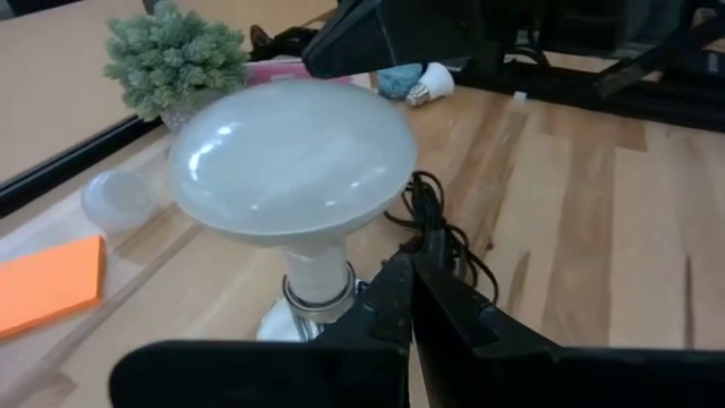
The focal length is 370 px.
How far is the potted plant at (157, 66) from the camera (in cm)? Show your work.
Physical span ~ 12.3 cm
Endpoints: (124, 90), (217, 23)
Span in the image = sqrt((217 - 124)**2 + (90 - 23)**2) = 115 px
Distance from the camera = focal length * physical span / span in the image = 370 * 12.3 / 115 = 39.6 cm
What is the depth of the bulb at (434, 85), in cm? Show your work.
Physical span ~ 5.6 cm
Endpoints: (422, 103), (447, 69)
Span in the image = sqrt((447 - 422)**2 + (103 - 69)**2) = 42 px
Distance from the camera = focal length * physical span / span in the image = 370 * 5.6 / 42 = 49.3 cm
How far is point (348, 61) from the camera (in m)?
0.159
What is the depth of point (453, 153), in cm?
41.2
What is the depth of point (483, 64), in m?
0.508
